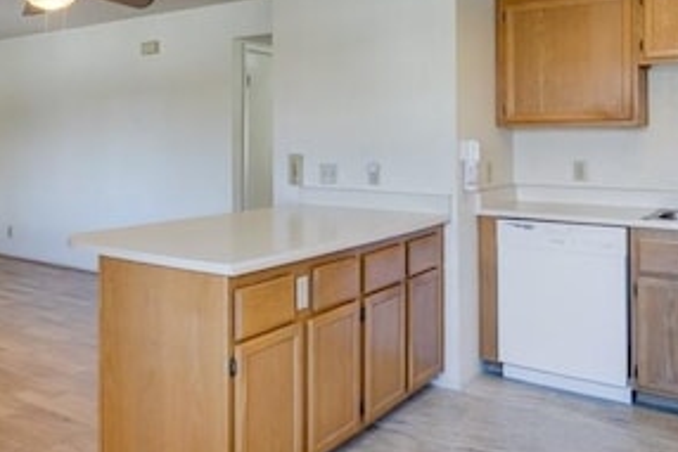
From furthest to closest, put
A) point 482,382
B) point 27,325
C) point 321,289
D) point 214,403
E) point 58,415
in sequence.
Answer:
point 27,325, point 482,382, point 58,415, point 321,289, point 214,403

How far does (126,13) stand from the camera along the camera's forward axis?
548 centimetres

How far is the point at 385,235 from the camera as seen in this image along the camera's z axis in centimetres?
294

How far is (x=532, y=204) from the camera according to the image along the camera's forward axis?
4109mm

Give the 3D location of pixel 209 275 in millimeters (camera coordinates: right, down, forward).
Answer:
(-433, 155, 2165)

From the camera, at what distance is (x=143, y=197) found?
5834 millimetres

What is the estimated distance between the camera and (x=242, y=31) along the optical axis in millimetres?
5142

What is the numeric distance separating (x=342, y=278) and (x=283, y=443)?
657mm

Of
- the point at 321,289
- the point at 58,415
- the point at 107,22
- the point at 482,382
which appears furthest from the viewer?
the point at 107,22

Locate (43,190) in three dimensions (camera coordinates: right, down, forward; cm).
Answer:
(-311, -37, 659)

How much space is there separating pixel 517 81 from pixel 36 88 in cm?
504

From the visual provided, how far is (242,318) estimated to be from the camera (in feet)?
7.27

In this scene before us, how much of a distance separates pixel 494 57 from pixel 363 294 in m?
1.81

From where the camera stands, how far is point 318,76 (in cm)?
384

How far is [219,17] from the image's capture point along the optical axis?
523cm

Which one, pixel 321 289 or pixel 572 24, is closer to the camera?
pixel 321 289

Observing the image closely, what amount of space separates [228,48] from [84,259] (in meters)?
2.64

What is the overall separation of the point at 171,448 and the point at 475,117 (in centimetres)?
233

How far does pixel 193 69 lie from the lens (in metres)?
5.41

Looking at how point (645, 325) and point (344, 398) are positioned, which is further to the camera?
point (645, 325)

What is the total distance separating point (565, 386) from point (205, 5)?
3.81 m

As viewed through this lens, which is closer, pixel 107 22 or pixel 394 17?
pixel 394 17

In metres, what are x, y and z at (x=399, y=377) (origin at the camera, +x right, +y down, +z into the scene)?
(0.25, 0.68, 3.24)
